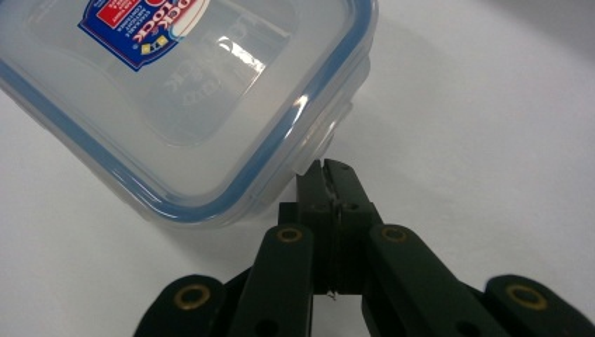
Query: How long would a straight line from point <187, 236> to point <138, 304> be? [centimetres] No need to be exact.
Result: 3
Query: Is distance camera to point <552, 235> smaller than 9 cm?
Result: no
Query: How far is point <528, 120> from where the picture was taken? [centimetres] No need to be exact.
Result: 13
Query: point <576, 118> or point <42, 139> nearer to camera
Result: point <576, 118>
